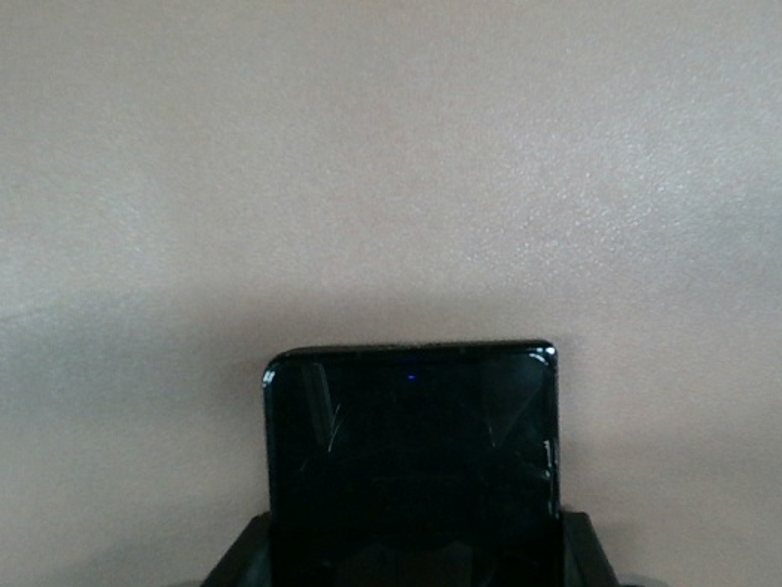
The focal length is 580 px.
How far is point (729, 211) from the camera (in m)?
0.150
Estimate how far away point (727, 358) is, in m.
0.153
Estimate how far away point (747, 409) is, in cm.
15.5
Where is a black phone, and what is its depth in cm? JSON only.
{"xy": [415, 455], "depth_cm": 14.1}
